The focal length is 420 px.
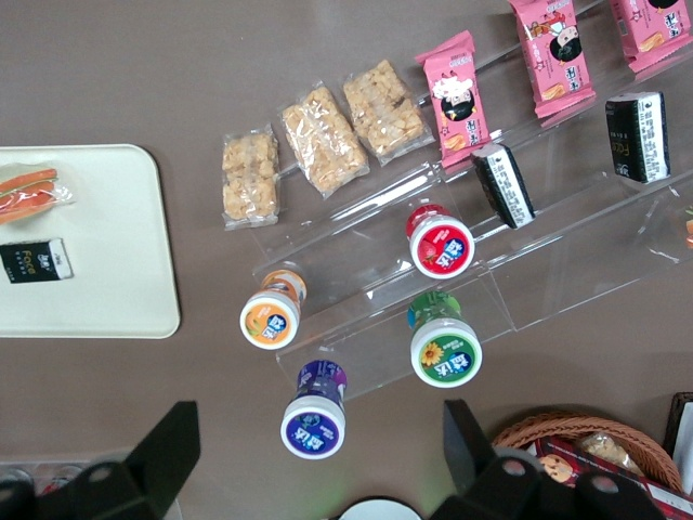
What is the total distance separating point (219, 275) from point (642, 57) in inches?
21.30

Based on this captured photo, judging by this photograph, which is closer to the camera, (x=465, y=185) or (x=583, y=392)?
(x=465, y=185)

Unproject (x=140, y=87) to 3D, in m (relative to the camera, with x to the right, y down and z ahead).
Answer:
(-0.254, -0.209, 0.498)

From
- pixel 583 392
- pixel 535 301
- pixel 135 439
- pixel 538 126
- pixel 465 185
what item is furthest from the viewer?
pixel 135 439

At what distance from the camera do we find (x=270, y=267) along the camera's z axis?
0.556 metres

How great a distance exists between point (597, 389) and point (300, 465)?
0.454 meters

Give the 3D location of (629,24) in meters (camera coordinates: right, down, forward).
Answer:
(0.270, -0.230, 0.402)

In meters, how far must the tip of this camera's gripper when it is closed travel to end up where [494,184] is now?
0.285

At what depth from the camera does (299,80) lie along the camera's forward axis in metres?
0.486

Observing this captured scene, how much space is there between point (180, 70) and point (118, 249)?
0.813 feet

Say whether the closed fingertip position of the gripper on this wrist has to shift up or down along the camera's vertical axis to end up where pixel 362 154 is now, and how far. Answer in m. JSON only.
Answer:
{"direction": "up", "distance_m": 0.171}

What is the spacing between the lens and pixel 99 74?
19.53 inches

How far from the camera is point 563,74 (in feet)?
1.355

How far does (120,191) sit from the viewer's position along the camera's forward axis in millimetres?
535

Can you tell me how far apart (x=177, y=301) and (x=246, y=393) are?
0.558 feet

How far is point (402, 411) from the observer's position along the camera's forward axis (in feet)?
2.009

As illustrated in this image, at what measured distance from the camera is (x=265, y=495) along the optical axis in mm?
674

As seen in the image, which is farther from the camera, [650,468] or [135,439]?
[135,439]

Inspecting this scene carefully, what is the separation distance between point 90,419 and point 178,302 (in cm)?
26.5

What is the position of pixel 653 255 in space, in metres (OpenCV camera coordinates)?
(0.381, -0.007, 0.521)

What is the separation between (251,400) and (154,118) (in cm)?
40.9

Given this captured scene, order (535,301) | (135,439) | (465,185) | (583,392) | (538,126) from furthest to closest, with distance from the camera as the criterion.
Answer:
(135,439) > (583,392) > (535,301) > (465,185) > (538,126)

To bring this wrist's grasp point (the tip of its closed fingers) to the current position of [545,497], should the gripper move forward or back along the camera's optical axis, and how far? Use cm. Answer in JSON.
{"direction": "back", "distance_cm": 6.5}

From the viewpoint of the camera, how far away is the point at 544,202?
0.511 meters

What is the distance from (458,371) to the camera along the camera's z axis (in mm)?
331

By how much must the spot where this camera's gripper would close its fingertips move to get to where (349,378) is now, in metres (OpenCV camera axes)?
(0.008, 0.069, 0.278)
